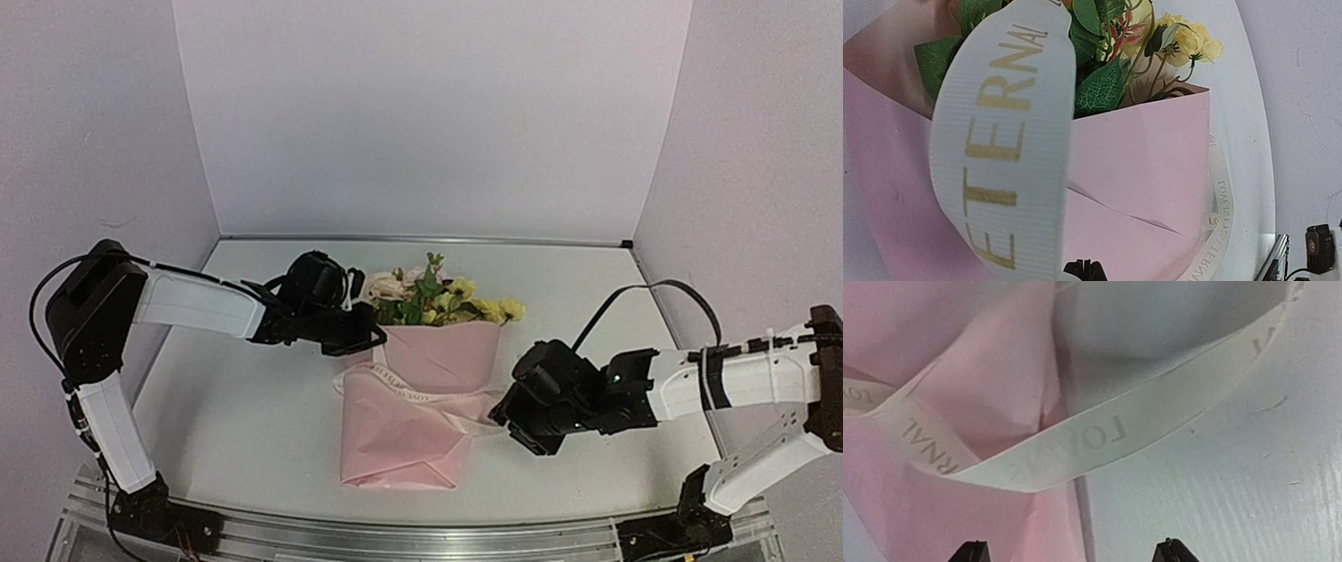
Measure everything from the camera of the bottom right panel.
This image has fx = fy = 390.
the ribbon @ (1100, 431) depth (inches): 6.0
required lateral move for the ribbon @ (1100, 431): right
